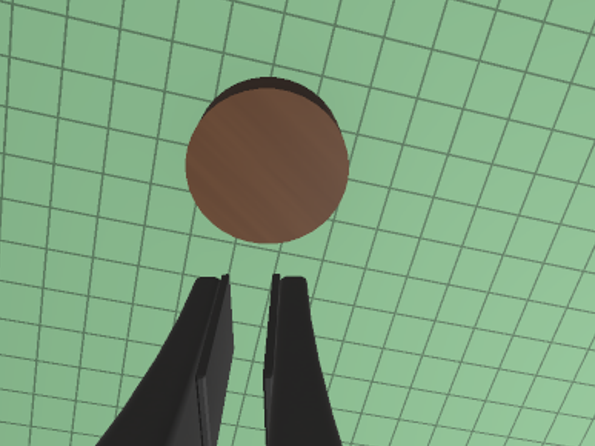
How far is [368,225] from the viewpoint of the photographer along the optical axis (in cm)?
20.1

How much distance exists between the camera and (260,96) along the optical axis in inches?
6.39

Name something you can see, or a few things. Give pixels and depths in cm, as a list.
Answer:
- cylinder (268, 162): 17.0 cm

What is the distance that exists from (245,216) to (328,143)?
0.03 m

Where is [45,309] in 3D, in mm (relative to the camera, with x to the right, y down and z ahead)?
(-91, 31, 211)

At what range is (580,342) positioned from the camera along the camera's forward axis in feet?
0.73

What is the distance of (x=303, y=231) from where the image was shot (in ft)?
0.59

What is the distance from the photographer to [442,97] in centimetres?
18.4

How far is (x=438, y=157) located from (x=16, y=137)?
5.46 inches

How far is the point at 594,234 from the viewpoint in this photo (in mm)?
205

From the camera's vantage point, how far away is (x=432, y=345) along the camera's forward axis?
8.76 inches

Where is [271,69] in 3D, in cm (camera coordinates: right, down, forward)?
(-0.8, -4.8, 17.9)

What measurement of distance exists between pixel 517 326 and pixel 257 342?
0.325 feet

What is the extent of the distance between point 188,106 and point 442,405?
0.502 ft

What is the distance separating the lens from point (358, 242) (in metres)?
0.20
